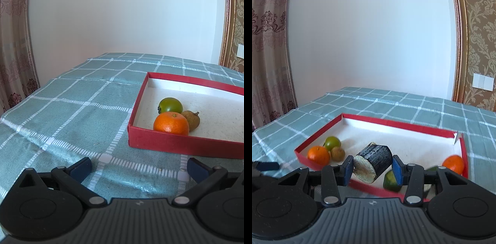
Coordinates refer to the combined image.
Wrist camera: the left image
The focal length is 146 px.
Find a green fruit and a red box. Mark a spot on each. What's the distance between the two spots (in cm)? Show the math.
Green fruit: at (170, 105), depth ≈ 20.2 cm
Red box: at (192, 144), depth ≈ 15.3 cm
Gap in the image plane ≈ 5.1 cm
Depth gap = 20.2 − 15.3 = 4.9 cm
Straight-line distance = √(gap in the image plane² + depth gap²) = √(5.1² + 4.9²) = 7.1 cm
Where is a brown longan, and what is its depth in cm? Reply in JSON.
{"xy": [191, 119], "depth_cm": 18.7}
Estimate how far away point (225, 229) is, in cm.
3.6
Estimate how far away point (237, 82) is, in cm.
42.1
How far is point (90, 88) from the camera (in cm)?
31.2
